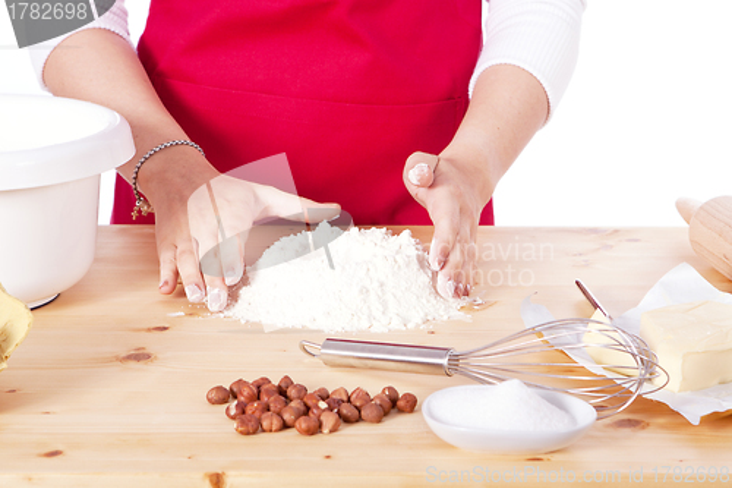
Prompt: Work out how long the metal whisk is. [inches] Answer in JSON.
Response: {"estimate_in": 10.1}

Prompt: ok so the pile of hazelnuts near (303, 406) or the pile of white flour near (344, 287), which is the big one
Answer in JSON.
Response: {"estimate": "pile of white flour"}

Prompt: How long is the white ceramic bowl near (510, 437) in reality? [inches] Answer in JSON.
Response: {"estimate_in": 4.0}

